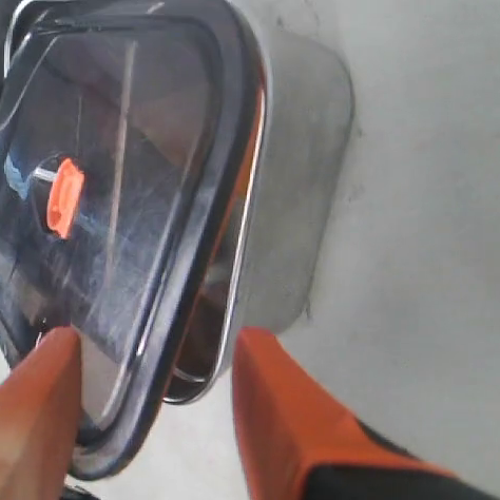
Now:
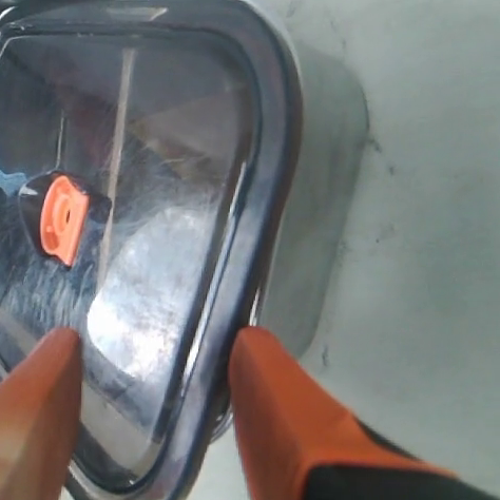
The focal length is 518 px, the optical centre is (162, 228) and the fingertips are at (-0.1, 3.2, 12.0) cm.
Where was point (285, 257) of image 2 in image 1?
[264, 235]
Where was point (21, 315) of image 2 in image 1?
[25, 284]
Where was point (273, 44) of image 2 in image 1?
[239, 32]
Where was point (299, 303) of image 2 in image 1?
[285, 270]
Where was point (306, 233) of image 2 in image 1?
[288, 211]
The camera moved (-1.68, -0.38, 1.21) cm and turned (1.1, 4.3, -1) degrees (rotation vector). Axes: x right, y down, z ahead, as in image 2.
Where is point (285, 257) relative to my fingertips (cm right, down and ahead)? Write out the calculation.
Match in image 1: (264, 235)
Lens distortion: small
With the camera's turn undone = (264, 235) rotated by (-1.1, -4.3, 1) degrees = (224, 246)
Disparity in x = 224 - 285 = -61 px
Pixels from centre = 224 - 162 = 62 px
Depth = (focal length × move right - pixels from centre × move ahead) / disparity = (518 × (-1.68) - 62 × 1.21) / (-61) = (-870.24 - 75.02) / (-61) = -945.26 / (-61) = 15.5 cm
Right of the camera = (x - centre x) × depth / focal length = (285 - 162) × 15.5 / 518 = 3.7 cm
Down from the camera = (y - centre y) × depth / focal length = (257 - 228) × 15.5 / 518 = 0.9 cm
From the fingertips = (right, down, depth) - fingertips = (3.7, 0.9, 15.5) - (-0.1, 3.2, 12.0) = (3.8, -2.3, 3.5) cm
Between the fingers? no
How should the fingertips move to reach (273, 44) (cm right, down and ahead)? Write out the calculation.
Match in image 1: (239, 32)
Lens distortion: small
With the camera's turn undone = (239, 32) rotated by (-1.1, -4.3, 1) degrees = (202, 46)
Disparity in x = 202 - 273 = -71 px
Pixels from centre = 202 - 162 = 40 px
Depth = (focal length × move right - pixels from centre × move ahead) / disparity = (518 × (-1.68) - 40 × 1.21) / (-71) = (-870.24 - 48.4) / (-71) = -918.64 / (-71) = 12.9 cm
Right of the camera = (x - centre x) × depth / focal length = (273 - 162) × 12.9 / 518 = 2.8 cm
Down from the camera = (y - centre y) × depth / focal length = (44 - 228) × 12.9 / 518 = -4.6 cm
From the fingertips = (right, down, depth) - fingertips = (2.8, -4.6, 12.9) - (-0.1, 3.2, 12.0) = (2.9, -7.8, 0.9) cm
Between the fingers? no
